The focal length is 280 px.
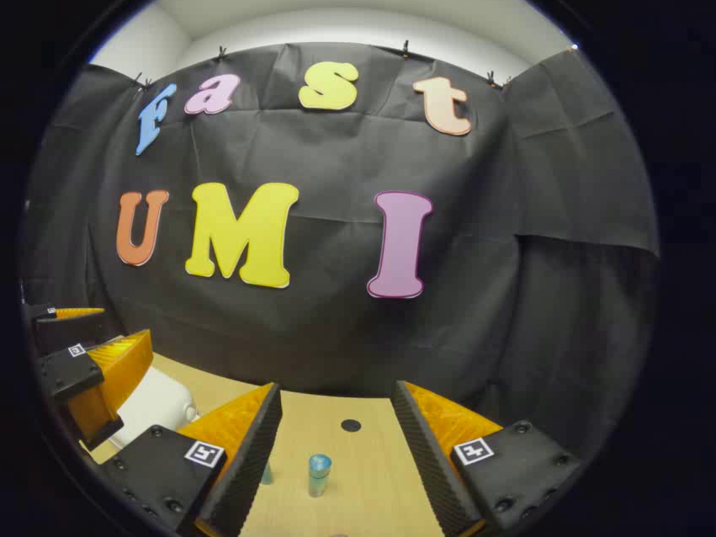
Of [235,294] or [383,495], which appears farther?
[235,294]

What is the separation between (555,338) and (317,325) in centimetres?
70.5

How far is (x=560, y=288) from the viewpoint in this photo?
649 millimetres

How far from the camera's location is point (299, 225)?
2.303 feet

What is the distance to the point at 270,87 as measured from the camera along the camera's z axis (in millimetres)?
677

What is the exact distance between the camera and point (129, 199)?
2.351ft

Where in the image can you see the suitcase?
(156, 402)

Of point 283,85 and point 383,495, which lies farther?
point 283,85

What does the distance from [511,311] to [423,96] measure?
0.836 metres

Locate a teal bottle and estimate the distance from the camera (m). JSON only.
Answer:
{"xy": [319, 474], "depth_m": 0.294}

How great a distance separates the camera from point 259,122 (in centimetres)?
69.6

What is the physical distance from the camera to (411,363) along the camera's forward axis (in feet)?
2.548

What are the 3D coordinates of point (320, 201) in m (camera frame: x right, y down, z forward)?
(-0.093, -0.201, 0.703)

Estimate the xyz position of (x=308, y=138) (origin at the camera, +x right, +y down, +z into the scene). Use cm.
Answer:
(-13.1, -42.6, 70.5)

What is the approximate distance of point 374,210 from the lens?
710 millimetres

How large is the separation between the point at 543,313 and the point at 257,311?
84.5cm

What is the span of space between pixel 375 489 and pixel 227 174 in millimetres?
987

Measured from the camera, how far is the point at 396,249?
0.714 m
